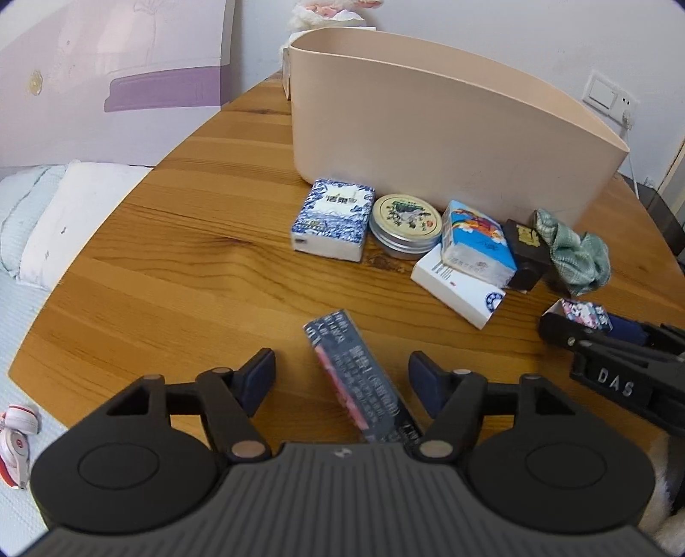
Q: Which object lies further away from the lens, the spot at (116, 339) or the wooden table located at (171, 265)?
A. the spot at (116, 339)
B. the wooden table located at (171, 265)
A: B
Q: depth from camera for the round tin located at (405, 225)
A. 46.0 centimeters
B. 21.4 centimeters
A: B
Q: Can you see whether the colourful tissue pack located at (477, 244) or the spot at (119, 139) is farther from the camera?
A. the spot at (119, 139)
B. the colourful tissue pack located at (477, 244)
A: A
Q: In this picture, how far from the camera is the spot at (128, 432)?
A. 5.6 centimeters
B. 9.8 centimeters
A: A
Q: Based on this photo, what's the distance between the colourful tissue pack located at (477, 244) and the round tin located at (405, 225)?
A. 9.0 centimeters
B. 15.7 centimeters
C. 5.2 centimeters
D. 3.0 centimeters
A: C
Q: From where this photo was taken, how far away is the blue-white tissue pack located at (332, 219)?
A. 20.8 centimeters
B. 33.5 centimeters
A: A
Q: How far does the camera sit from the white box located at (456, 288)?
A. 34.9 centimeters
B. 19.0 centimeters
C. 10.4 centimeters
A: B
